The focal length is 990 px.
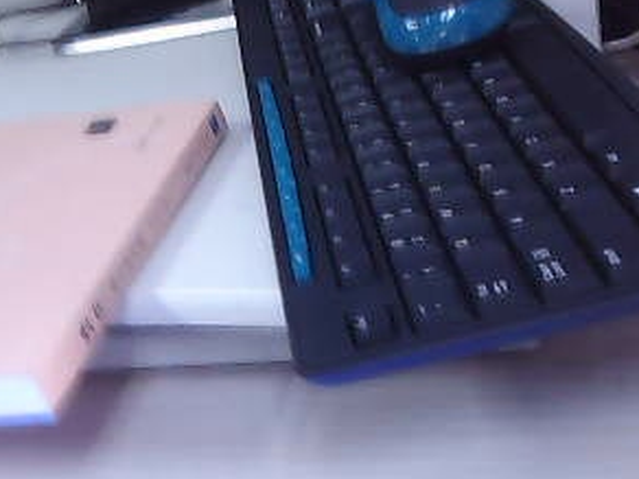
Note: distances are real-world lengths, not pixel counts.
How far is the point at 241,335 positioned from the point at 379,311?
10.0 cm

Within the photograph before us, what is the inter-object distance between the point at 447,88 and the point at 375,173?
0.064 meters

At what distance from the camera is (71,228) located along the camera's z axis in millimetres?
414

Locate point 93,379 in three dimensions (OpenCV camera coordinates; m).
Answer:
(-0.104, 0.065, 0.450)

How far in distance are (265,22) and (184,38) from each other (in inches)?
4.59

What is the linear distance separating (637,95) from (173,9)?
0.406 meters

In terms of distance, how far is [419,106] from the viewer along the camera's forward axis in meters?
0.421

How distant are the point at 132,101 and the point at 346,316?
1.007 ft

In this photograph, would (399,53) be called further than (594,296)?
Yes

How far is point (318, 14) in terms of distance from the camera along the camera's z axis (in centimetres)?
54.7

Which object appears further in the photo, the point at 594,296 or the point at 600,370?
the point at 600,370

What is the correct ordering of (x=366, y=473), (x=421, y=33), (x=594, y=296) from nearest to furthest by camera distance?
(x=594, y=296)
(x=366, y=473)
(x=421, y=33)

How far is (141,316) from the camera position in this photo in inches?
15.69

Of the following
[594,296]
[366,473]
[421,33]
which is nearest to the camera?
[594,296]

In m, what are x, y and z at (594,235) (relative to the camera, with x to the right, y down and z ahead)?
(0.085, -0.001, 0.322)

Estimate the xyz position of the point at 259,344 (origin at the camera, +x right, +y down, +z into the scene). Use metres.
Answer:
(-0.025, 0.043, 0.408)

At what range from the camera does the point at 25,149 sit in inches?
19.57

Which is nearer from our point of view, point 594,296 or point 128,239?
point 594,296

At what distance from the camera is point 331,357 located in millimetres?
308

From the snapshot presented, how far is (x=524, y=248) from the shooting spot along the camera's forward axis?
32.6cm

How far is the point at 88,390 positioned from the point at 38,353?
0.107m

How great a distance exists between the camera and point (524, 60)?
1.401 ft

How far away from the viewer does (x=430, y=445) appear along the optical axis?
1.212ft
